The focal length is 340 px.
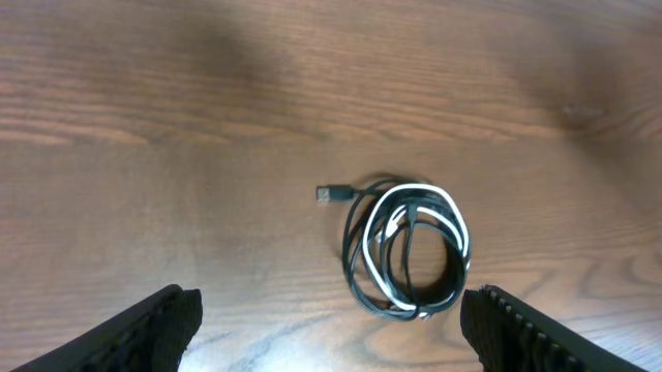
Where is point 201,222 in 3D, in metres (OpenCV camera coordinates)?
(-0.125, 0.034, 0.316)

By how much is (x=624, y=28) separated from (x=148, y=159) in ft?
2.50

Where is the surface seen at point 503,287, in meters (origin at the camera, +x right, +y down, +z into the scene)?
(0.209, 0.126, 0.412)

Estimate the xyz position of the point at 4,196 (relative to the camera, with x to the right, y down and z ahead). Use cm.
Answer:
(-26.9, 0.9, 27.3)

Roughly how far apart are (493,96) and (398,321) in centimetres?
32.1

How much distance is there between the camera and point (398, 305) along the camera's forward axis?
342 mm

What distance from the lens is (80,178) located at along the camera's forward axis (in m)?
0.29

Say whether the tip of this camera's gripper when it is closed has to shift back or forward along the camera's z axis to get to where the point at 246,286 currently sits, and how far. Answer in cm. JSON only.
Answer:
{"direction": "forward", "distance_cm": 22.5}

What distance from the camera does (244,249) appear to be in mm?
325

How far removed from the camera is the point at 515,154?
45.1cm

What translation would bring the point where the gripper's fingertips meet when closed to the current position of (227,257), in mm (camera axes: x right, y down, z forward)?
(-100, 34, 224)

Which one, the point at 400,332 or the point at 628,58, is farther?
the point at 628,58

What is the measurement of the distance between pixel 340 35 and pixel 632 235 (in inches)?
20.33

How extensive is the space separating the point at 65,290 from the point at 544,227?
535 millimetres

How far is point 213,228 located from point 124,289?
0.291 ft

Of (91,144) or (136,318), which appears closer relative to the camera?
(136,318)

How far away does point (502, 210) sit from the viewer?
43.0 centimetres

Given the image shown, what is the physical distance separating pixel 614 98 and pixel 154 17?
0.67m

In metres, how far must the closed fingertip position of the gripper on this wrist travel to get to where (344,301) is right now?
0.27

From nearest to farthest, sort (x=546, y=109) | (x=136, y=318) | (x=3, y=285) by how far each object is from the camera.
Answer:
(x=136, y=318) → (x=3, y=285) → (x=546, y=109)

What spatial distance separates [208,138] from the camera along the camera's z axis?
1.082 feet

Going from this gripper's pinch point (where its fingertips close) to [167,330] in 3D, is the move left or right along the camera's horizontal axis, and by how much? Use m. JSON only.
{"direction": "left", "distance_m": 0.041}

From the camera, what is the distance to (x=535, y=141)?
0.47 m

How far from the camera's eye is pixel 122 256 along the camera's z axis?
29.2 centimetres

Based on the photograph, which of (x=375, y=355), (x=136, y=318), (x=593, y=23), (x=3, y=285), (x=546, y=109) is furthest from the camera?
(x=593, y=23)

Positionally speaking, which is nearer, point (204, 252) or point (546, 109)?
point (204, 252)

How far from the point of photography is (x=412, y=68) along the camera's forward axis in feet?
1.38
